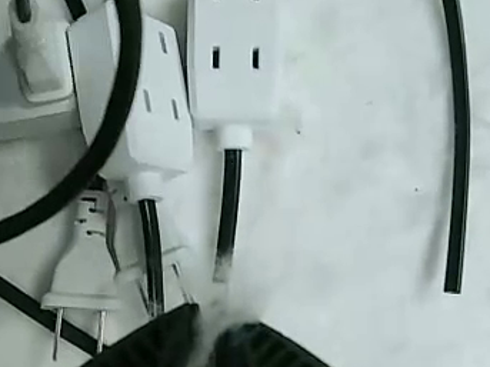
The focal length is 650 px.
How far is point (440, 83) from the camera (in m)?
0.215
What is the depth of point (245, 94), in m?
0.194
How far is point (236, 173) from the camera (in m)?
0.202
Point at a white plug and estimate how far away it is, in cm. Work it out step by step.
Pixel: (233, 29)
Opposite edges: (187, 57), (280, 57)
Size in the image = 280 - 187 = 93 px
Real size ≈ 2.8 cm
Depth = focal length · real size / size in the image = 650 · 2.8 / 93 = 19.6 cm
